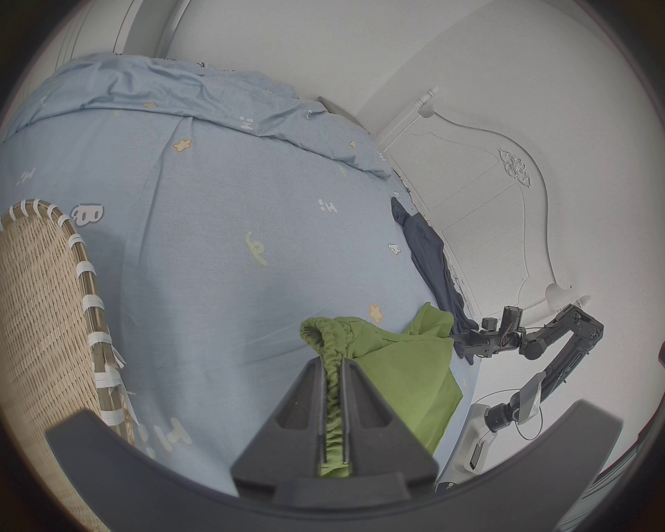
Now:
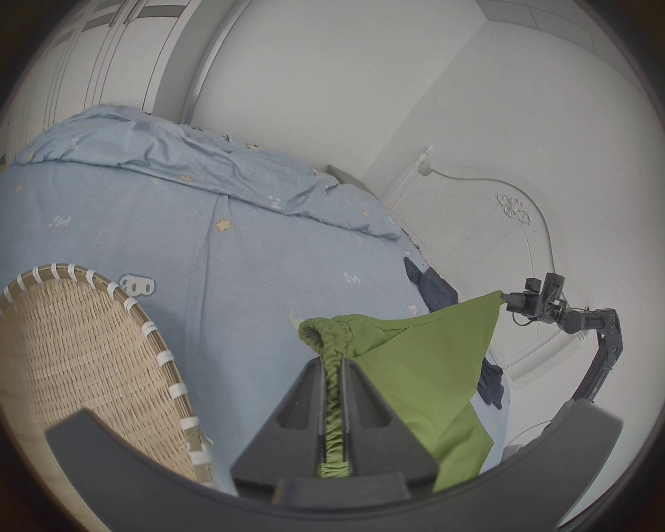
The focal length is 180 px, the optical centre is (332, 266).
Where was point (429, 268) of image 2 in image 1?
[418, 213]
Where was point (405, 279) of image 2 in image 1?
[389, 218]
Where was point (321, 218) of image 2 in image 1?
[300, 143]
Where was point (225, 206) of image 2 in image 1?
[187, 128]
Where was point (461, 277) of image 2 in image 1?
[449, 228]
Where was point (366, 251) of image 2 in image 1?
[348, 183]
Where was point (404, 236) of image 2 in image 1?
[394, 176]
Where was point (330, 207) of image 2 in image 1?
[312, 132]
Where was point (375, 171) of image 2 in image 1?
[371, 109]
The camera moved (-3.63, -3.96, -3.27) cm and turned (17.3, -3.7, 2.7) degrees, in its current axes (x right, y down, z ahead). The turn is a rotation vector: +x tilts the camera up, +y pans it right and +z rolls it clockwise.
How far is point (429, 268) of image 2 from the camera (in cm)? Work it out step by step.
In image 1: (418, 213)
Lens distortion: too large to triangulate
Depth by eye ≈ 90.3 cm
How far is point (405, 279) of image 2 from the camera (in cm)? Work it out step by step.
In image 1: (389, 218)
Lens distortion: small
With the camera's turn undone = (389, 218) rotated by (-17.3, 3.7, -2.7) degrees = (399, 270)
Parallax in y = 270 - 279 = -9 px, too small to triangulate
Depth by eye ≈ 61.2 cm
